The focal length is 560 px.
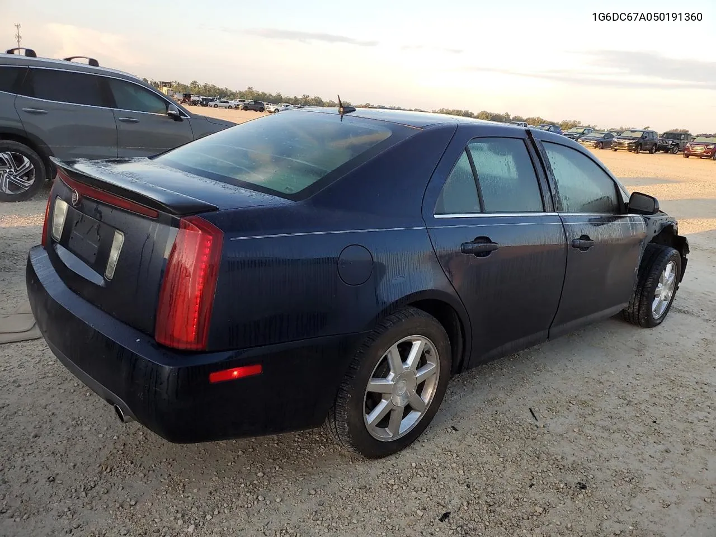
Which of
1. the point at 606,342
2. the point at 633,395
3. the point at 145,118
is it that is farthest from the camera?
the point at 145,118

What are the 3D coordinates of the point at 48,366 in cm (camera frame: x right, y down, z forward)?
(-174, 55, 313)

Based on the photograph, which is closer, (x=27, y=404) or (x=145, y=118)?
(x=27, y=404)

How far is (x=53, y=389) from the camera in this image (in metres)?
2.93

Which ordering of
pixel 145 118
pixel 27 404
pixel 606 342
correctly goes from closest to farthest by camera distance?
pixel 27 404
pixel 606 342
pixel 145 118

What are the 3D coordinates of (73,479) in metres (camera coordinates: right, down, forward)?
(-1.18, 0.87, 2.30)

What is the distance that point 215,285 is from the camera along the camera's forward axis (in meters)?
1.93

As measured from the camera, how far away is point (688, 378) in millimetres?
3846

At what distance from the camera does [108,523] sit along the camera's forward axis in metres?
2.10

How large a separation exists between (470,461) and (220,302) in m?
1.51

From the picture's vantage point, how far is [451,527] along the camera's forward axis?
2.27 meters

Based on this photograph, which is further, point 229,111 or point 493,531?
point 229,111

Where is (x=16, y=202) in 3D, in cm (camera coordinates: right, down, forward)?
(-431, -84, 704)

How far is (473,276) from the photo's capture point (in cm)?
278

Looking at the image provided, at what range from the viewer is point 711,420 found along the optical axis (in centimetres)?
331

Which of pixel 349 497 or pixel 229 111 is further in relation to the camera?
pixel 229 111

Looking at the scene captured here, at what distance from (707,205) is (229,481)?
14.1 meters

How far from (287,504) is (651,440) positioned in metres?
2.04

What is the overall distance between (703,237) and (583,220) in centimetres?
678

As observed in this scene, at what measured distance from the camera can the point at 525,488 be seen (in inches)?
100

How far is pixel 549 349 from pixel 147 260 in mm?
3108

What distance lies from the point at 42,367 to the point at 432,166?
7.92ft

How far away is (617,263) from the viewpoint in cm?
394
